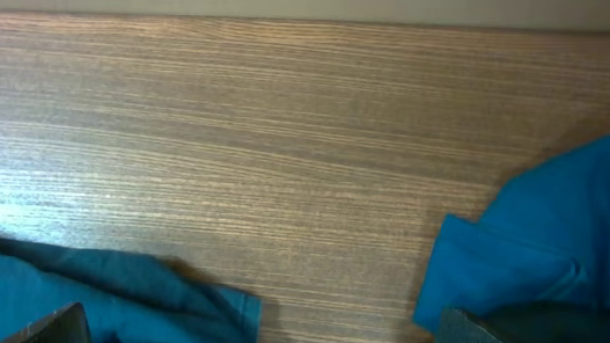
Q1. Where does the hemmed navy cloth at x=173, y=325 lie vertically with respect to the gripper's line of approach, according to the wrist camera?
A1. down 10.2 cm

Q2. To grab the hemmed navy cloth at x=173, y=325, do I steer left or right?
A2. left

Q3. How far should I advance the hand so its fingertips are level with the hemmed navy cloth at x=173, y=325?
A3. around 10.1 cm

